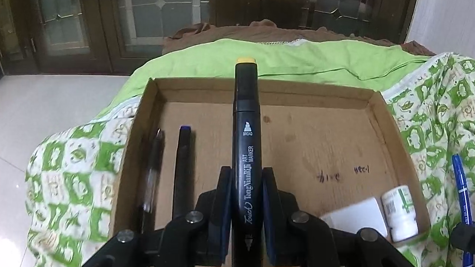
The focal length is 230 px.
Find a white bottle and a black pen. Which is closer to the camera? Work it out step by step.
White bottle: pixel (397, 202), depth ≈ 18.3 cm
Black pen: pixel (248, 205), depth ≈ 9.9 cm
Comparison: 9.9 < 18.3
Answer: black pen
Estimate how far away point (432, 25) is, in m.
0.765
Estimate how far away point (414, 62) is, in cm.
30.9
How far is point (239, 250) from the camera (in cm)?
8.9
